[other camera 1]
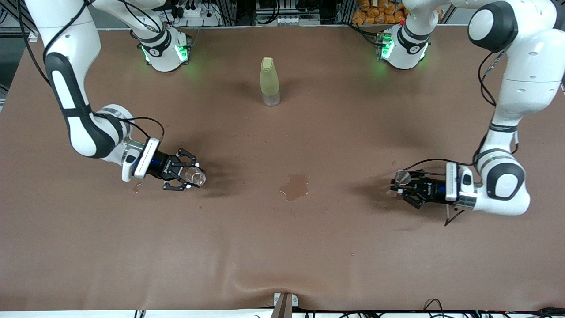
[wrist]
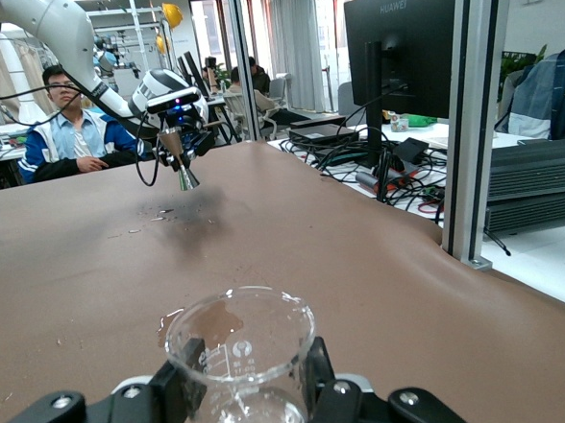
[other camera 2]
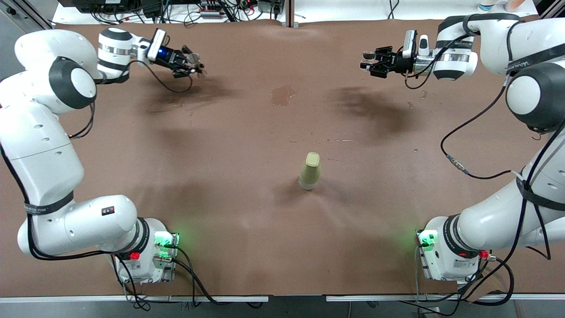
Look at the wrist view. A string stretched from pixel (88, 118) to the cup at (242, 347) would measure 232 cm.
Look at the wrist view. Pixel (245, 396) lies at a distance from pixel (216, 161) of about 124 cm.
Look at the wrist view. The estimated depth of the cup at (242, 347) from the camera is 16 cm.
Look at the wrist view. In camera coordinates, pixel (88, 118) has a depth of 211 cm.
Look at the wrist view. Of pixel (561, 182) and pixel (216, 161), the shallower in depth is pixel (561, 182).
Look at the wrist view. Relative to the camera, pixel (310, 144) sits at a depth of 126 cm.
